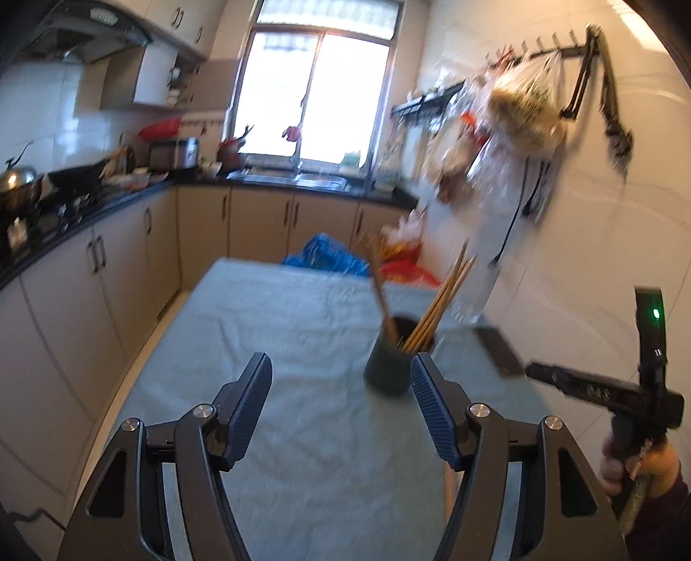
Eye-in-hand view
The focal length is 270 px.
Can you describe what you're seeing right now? I see a kitchen with a blue-covered table holding a dark cup of wooden sticks, with cabinets and a bright window behind it and a person's hand holding a black device on the right.
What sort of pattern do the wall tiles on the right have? Faint marble-like veins
how far away is the pale blue cloth-covered table at 275,319 from the camera in this shot
I need it in cm. Leave out the unit. 47.5
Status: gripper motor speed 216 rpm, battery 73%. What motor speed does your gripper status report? 216 rpm
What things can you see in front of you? A blue-covered table, a dark cup with wooden sticks, cabinets, a window, a wok, a range hood and hanging plastic bags.
